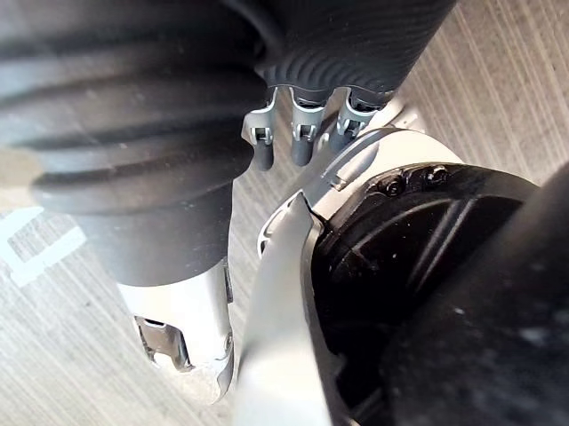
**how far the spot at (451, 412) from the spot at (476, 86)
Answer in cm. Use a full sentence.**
A straight line from the spot at (451, 412) to the spot at (476, 86) would be 63.0 centimeters long.

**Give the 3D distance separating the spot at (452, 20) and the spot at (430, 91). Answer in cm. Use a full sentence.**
The straight-line distance between the spot at (452, 20) and the spot at (430, 91) is 12.0 centimeters.

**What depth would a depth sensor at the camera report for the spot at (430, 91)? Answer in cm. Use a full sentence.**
The estimated depth of the spot at (430, 91) from the camera is 50.5 centimeters.

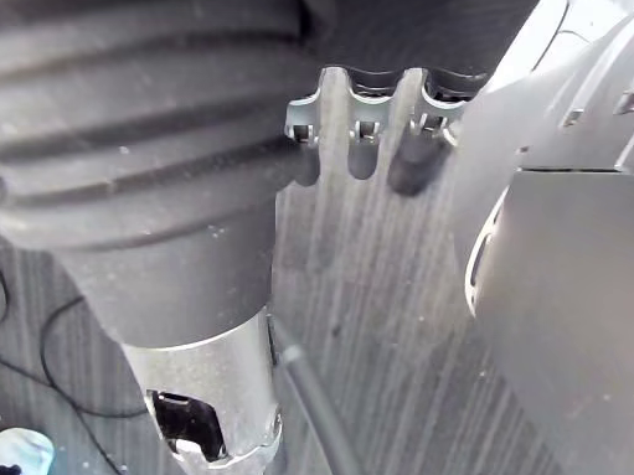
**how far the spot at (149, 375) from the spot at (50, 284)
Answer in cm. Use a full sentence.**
A straight line from the spot at (149, 375) to the spot at (50, 284) would be 79.2 centimeters long.

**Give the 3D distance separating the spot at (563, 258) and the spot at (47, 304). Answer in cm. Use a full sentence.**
The straight-line distance between the spot at (563, 258) and the spot at (47, 304) is 84.0 centimeters.

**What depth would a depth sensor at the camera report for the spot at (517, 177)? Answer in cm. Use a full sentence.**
The estimated depth of the spot at (517, 177) from the camera is 15.4 centimeters.

